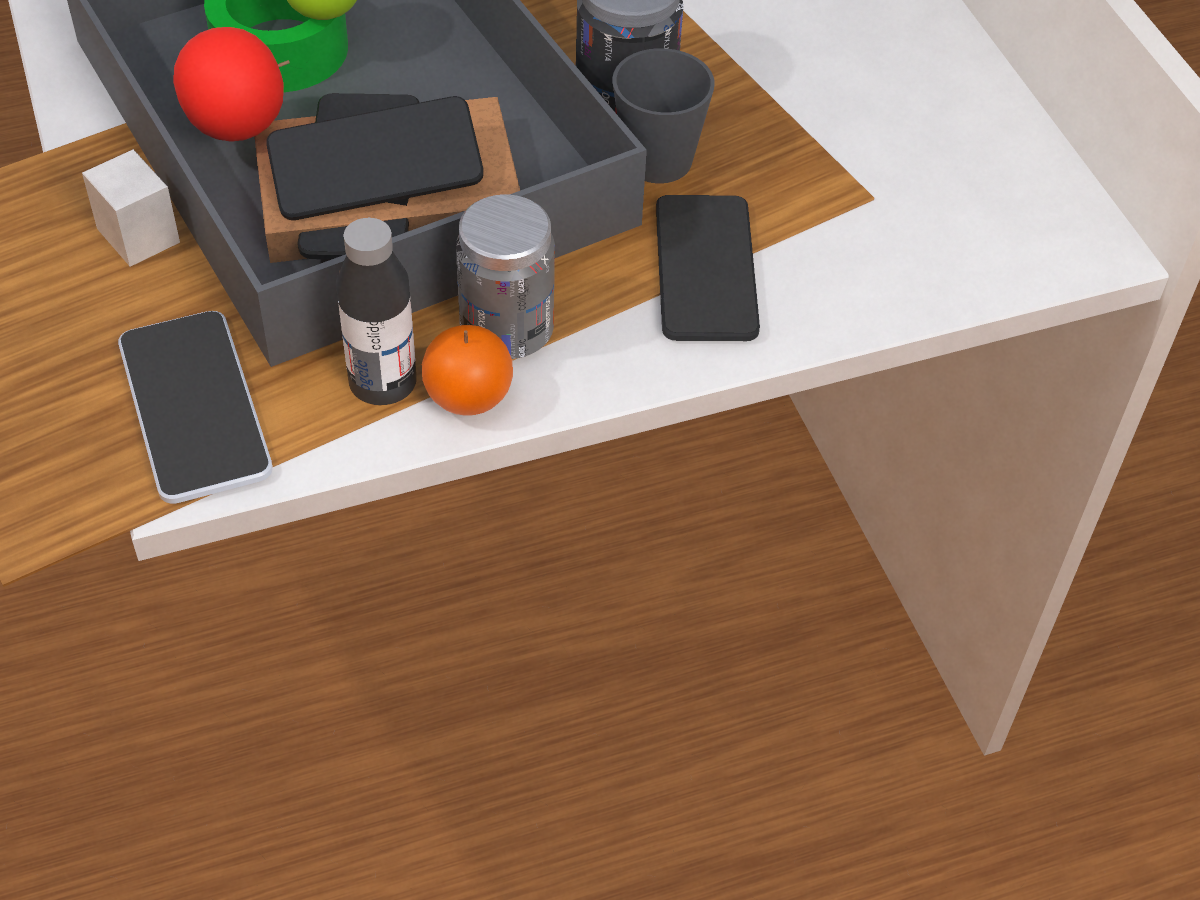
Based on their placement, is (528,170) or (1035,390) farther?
(1035,390)

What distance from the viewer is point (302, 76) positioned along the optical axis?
140.0cm

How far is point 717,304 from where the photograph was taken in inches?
49.93

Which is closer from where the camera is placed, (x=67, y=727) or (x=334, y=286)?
(x=334, y=286)

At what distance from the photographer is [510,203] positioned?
1.189m

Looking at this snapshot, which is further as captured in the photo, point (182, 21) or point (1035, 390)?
point (1035, 390)

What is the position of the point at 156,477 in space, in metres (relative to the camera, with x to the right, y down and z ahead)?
(-0.291, 0.018, 1.158)

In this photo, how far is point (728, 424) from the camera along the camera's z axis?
2143mm

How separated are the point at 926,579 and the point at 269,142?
0.930m

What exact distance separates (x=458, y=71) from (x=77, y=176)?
31.1cm

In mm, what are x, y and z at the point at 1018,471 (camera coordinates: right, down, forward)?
(386, 20, 1630)

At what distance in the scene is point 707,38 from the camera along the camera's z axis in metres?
1.468

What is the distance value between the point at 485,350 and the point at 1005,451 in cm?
65.9

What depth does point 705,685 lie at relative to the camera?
6.281ft

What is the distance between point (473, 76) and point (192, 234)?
0.891 ft

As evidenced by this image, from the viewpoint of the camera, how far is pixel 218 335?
1.236 meters

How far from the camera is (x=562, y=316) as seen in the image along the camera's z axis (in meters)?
1.268
